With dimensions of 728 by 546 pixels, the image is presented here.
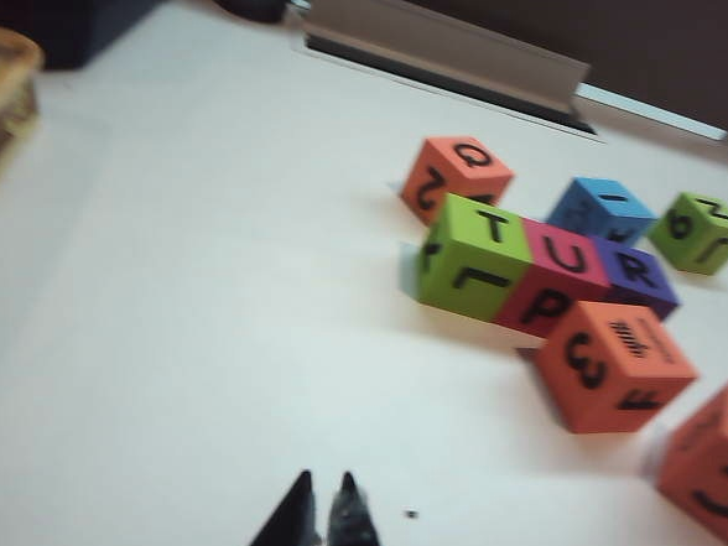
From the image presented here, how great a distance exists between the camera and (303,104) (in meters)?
0.490

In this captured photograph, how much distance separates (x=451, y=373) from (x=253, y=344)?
0.105 meters

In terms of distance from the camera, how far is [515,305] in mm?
333

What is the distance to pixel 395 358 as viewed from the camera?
0.294 meters

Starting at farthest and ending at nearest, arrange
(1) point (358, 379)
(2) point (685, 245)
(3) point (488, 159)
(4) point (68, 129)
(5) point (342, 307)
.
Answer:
(2) point (685, 245)
(3) point (488, 159)
(4) point (68, 129)
(5) point (342, 307)
(1) point (358, 379)

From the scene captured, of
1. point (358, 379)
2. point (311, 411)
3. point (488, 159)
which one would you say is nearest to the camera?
point (311, 411)

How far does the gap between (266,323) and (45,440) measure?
0.350 ft

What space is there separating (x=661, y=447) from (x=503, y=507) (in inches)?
4.80

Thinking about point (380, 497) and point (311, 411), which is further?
point (311, 411)

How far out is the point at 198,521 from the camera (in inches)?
7.98

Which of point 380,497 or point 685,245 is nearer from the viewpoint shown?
point 380,497

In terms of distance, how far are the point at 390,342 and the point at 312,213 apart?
0.113 m

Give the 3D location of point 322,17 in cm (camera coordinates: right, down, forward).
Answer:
(-4.8, -29.6, 65.5)

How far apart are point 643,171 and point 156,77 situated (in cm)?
53.0

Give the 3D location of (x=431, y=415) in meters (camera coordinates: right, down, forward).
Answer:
(0.033, 0.069, 0.274)

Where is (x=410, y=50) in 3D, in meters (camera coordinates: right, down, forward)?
(0.057, -0.272, 0.685)

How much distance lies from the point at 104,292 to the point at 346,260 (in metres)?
0.135

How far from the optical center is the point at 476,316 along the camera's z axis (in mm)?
340

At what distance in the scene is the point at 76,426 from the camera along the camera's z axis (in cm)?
21.5

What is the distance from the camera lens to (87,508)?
19.5 centimetres

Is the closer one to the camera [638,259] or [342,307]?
[342,307]

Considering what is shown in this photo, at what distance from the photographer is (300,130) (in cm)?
45.2

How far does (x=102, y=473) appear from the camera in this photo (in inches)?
8.07
